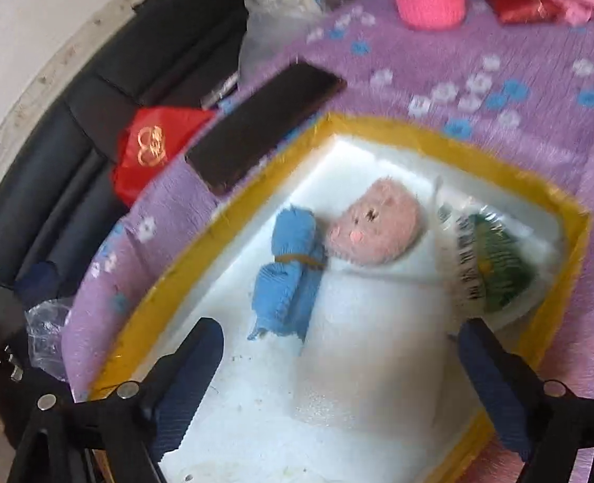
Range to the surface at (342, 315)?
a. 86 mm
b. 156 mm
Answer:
b
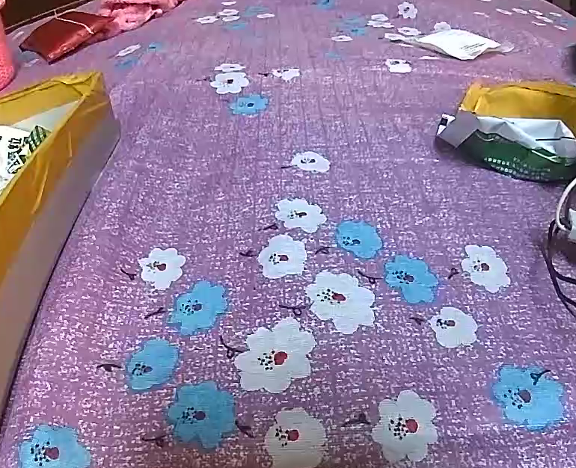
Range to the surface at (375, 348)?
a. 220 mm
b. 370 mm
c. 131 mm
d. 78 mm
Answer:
c
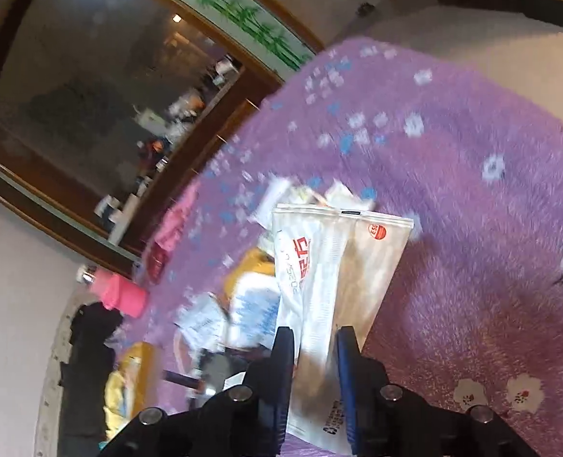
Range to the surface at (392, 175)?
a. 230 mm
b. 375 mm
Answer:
a
